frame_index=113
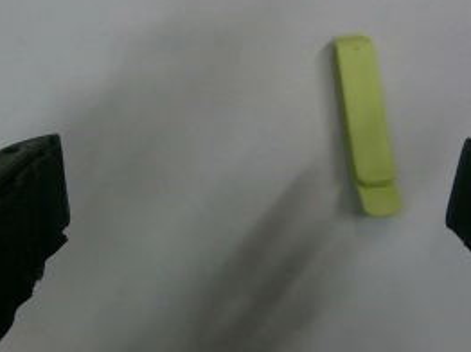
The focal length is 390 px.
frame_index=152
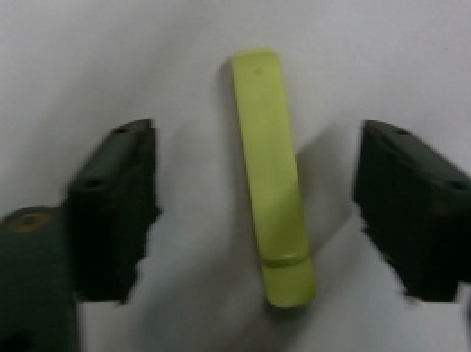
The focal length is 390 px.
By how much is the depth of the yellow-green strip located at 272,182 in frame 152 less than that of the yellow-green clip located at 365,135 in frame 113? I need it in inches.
1.3 inches
